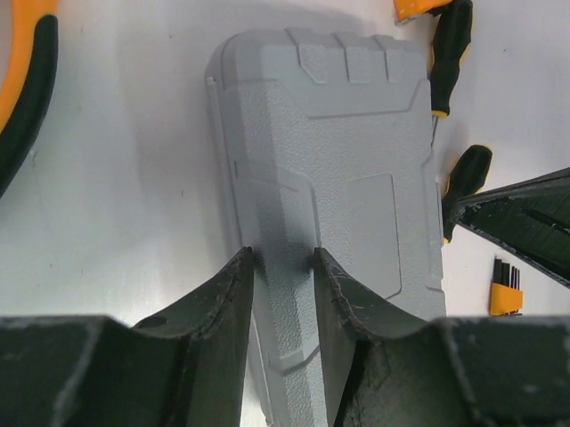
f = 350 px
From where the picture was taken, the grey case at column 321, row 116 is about 14.9 centimeters away.
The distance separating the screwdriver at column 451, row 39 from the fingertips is 20.5 centimeters.
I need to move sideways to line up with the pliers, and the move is 8.7 centimeters left.
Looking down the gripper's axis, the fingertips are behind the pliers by 2.8 centimeters.
